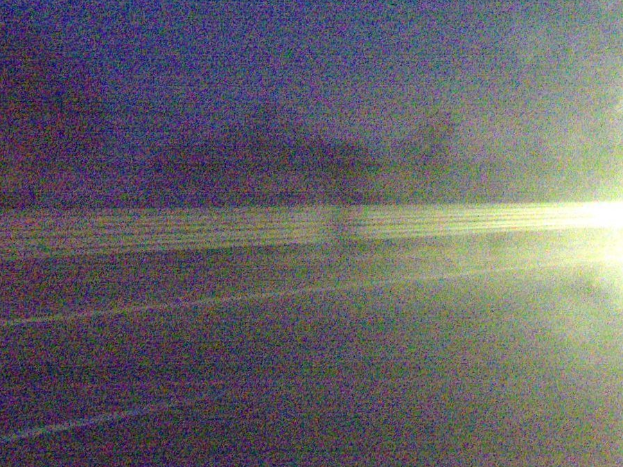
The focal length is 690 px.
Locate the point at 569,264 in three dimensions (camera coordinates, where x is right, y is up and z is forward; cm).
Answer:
(504, -60, 1298)

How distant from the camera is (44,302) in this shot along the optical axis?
363 inches

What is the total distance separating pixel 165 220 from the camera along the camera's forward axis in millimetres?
12425

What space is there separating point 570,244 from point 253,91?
17105mm

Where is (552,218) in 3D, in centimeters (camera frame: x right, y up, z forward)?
(670, 38, 1850)

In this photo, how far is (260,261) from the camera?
1361 cm

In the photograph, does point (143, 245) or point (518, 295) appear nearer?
point (518, 295)

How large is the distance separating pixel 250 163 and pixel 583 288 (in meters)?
9.55

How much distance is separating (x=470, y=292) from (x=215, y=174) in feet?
30.4

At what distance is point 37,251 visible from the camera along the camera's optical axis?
37.1 ft

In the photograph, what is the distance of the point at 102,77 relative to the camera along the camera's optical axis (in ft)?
195

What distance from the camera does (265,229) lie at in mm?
13588

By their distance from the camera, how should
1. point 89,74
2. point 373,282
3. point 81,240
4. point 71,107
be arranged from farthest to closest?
point 71,107 > point 89,74 > point 81,240 > point 373,282

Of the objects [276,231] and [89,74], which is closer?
[276,231]

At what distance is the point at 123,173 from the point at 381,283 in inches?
262

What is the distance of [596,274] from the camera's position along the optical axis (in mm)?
11484

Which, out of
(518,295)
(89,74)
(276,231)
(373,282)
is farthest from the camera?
(89,74)

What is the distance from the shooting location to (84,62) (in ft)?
189

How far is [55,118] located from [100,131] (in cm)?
464

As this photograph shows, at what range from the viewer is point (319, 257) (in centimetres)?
1415

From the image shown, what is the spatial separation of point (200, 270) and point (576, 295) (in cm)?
645

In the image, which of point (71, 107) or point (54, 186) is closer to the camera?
point (54, 186)

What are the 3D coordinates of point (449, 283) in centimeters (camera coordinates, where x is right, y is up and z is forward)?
(218, -75, 1072)
